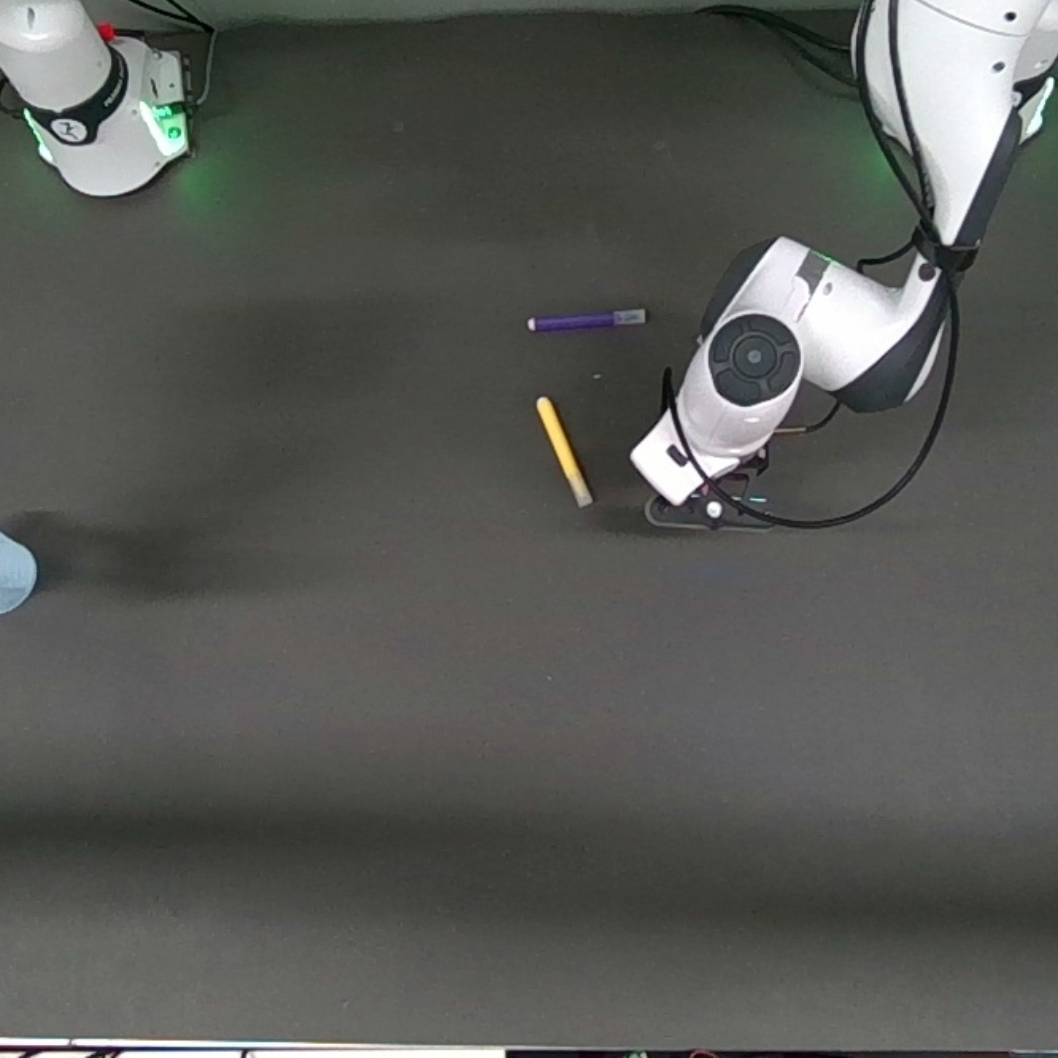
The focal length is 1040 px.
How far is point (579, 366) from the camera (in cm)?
116.0
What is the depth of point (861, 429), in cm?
111.5
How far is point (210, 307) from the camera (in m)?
1.208
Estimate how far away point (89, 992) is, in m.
0.956
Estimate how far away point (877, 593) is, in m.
1.055
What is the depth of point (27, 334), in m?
1.206
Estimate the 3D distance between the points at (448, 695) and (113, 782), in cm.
33.8
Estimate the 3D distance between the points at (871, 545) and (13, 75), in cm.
102.2
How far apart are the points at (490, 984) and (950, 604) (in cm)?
58.1
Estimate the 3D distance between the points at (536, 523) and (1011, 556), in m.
0.488
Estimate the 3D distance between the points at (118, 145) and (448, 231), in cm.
39.7
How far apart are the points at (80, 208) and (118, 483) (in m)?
0.372
